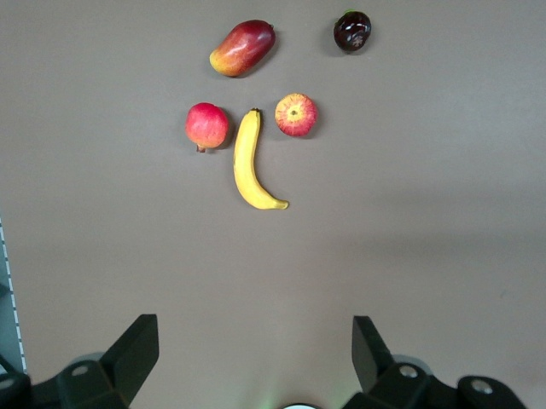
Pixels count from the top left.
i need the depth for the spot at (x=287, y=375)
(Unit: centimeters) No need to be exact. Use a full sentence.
Relative to the camera, the spot at (x=287, y=375) sits at a depth of 70 cm.
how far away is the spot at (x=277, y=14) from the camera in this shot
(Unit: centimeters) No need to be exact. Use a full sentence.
Looking through the camera, the spot at (x=277, y=14) is about 59 cm away.
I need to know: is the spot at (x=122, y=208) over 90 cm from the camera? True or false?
false
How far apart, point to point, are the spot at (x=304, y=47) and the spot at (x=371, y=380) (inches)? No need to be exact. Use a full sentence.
distance from the spot at (x=304, y=47) to the spot at (x=371, y=380) is roughly 23 in
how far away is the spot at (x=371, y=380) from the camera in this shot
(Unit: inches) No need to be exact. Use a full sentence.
The estimated depth of the spot at (x=371, y=380) from the camera is 5 in.
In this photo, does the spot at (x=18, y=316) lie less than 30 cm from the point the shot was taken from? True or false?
false
